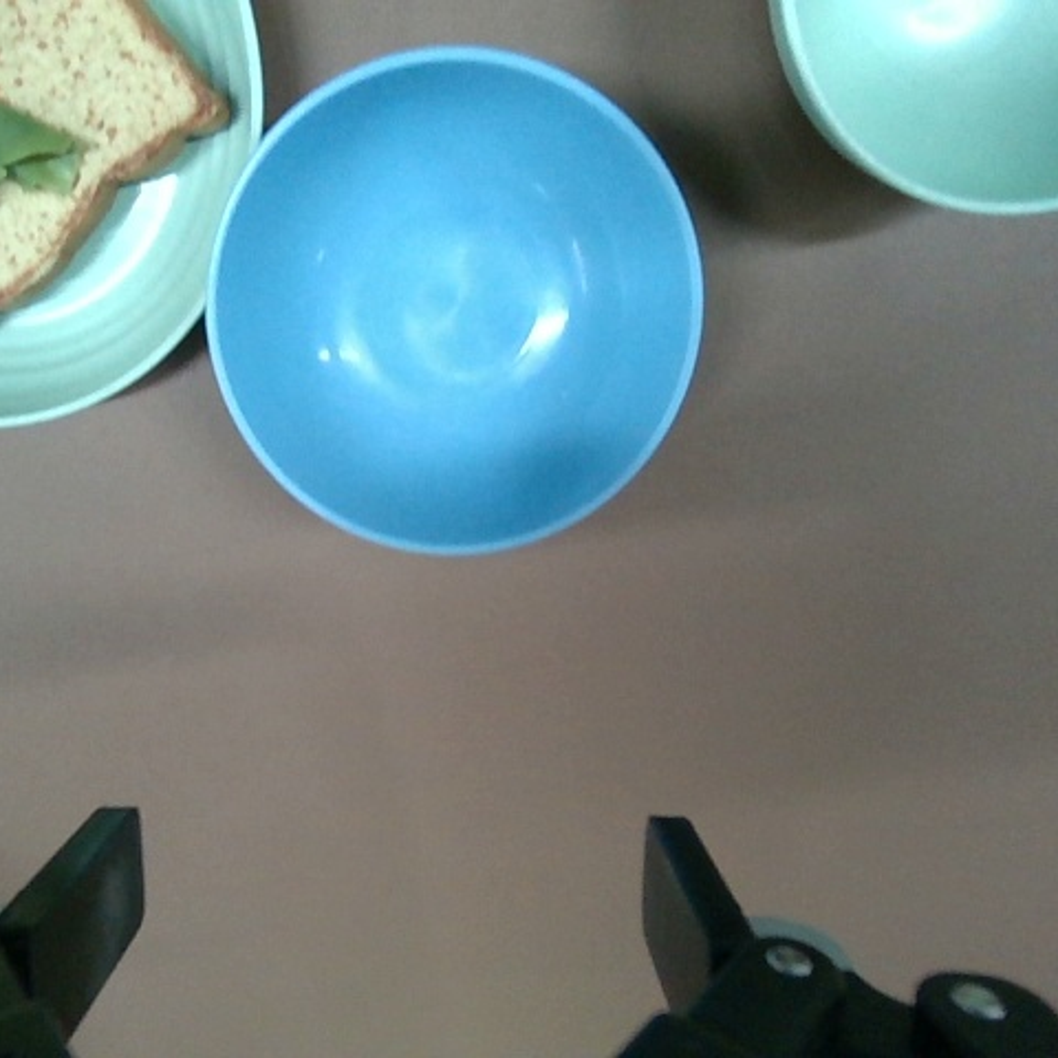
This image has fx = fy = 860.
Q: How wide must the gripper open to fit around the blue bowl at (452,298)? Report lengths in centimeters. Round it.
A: 13 cm
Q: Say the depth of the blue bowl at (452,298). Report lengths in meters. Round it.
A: 0.28 m
